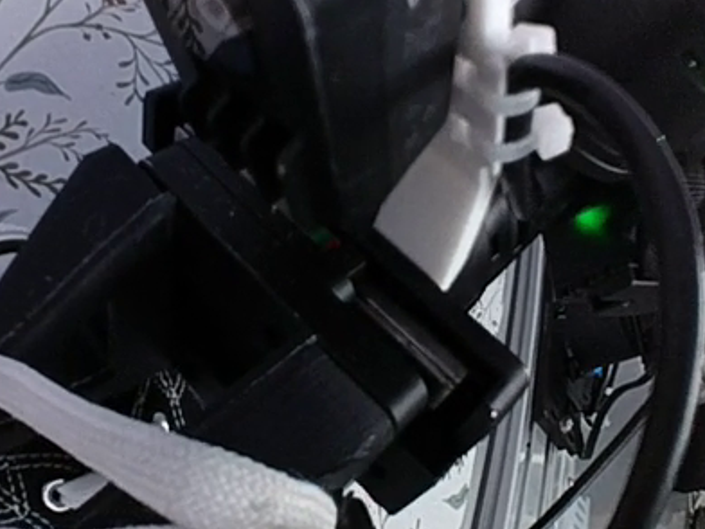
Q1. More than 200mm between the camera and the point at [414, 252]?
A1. no

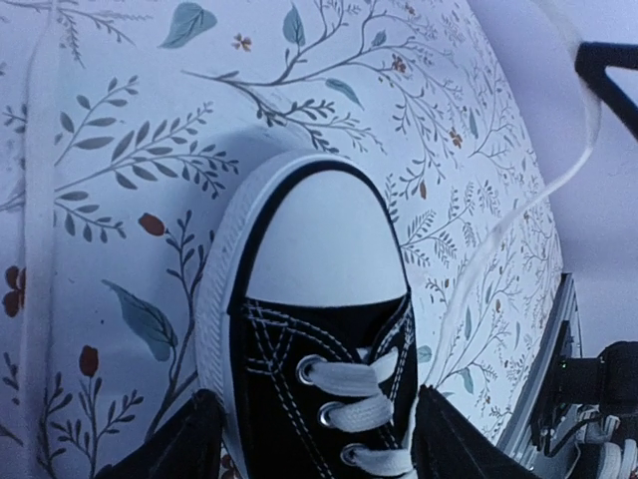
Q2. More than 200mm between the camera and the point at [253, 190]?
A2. no

